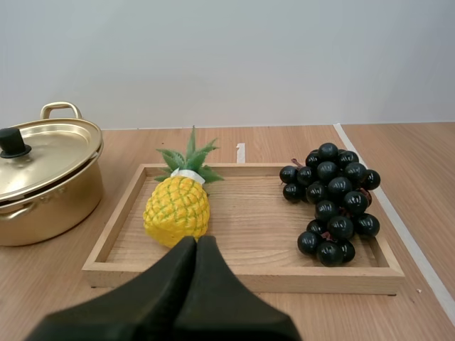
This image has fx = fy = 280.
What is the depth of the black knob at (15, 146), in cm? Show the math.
Real size ≈ 3.0 cm
Edge pixels: (15, 128), (15, 157)
Size in pixels = 157 - 128 = 29 px
Depth = focal length * real size / size in pixels = 280 * 3.0 / 29 = 29.0 cm
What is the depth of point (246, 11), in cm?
38.0
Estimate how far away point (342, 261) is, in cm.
22.9
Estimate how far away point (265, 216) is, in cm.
29.4
